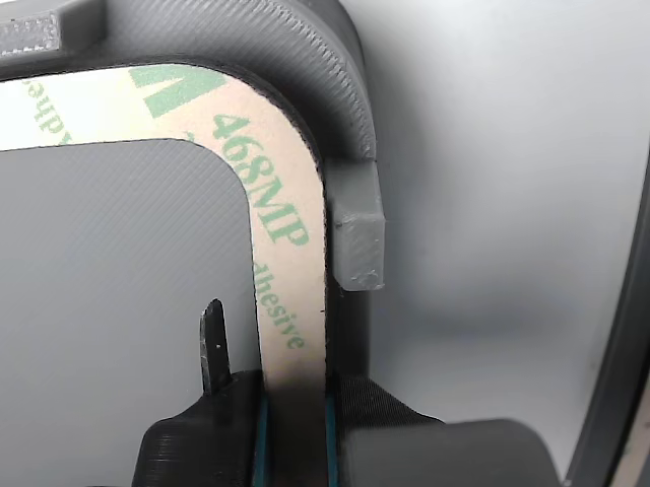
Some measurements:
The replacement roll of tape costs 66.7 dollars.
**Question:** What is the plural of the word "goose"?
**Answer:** The plural of "goose" is "geese".

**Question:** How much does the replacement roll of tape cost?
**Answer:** 66.7 dollars

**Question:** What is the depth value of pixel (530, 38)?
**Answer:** 15.3 cm

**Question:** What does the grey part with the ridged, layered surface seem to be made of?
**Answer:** 3D-printed plastic

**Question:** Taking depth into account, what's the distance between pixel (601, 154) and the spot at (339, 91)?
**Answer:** 9.1 cm

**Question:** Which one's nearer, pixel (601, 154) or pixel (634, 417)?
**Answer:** pixel (601, 154)

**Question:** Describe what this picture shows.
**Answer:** A close-up of a curved, tan strip with green lettering lying along a grey fixture, with dark gripper fingers around the strip at the bottom.

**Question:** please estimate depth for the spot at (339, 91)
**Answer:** 10.8 cm

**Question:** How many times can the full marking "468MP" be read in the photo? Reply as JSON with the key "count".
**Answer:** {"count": 1}

